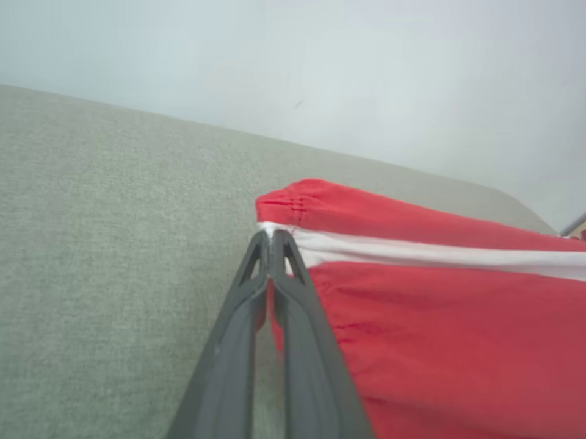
Please verify whether the lens is less than 900 mm from the surface at <155, 58>.
A) Yes B) No
Answer: A
How far is the surface at <77, 35> from me, looking through this camera?
A) 363 mm B) 183 mm C) 719 mm
Answer: A
What's the distance to the surface at <394, 100> from the camera position?
A) 832 mm B) 576 mm
Answer: B
what depth is the surface at <348, 33> at
A) 1655 mm B) 254 mm C) 886 mm D) 474 mm
Answer: D
Of the surface at <157, 409> and the surface at <554, 82>, which one is farther from the camera?
A) the surface at <554, 82> B) the surface at <157, 409>
Answer: A
